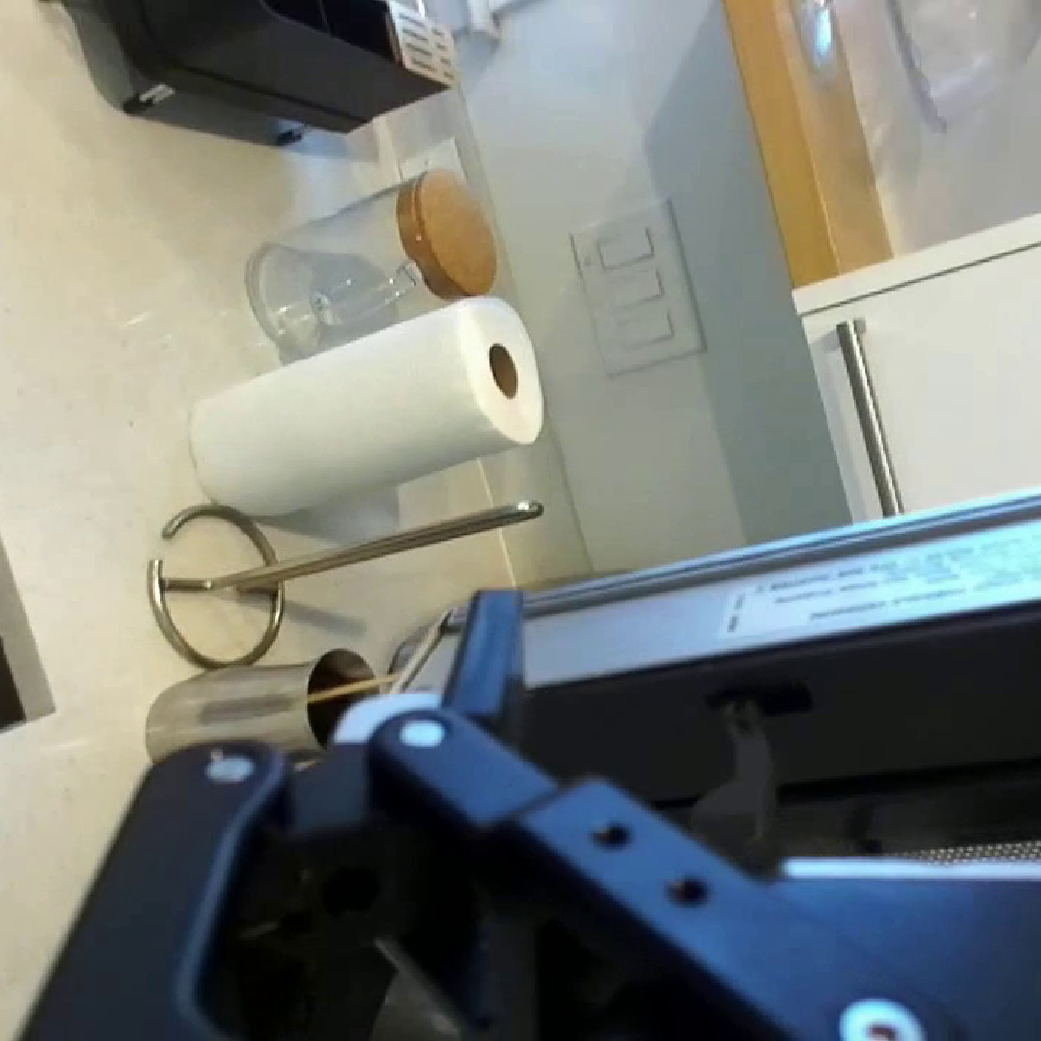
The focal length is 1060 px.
Operator: Along its longest axis, how long is the paper roll at column 414, row 399 (meters)? Answer in a sentence.
Robot: The longest visible dimension of the paper roll at column 414, row 399 is 0.30 m.
Operator: Does the paper roll at column 414, row 399 measure less than 0.2 m from side to side?
Robot: Yep
Operator: distance camera the paper roll at column 414, row 399
(Unit: meters) Answer in a sentence.
Robot: The distance from the camera to the paper roll at column 414, row 399 is 0.80 m.
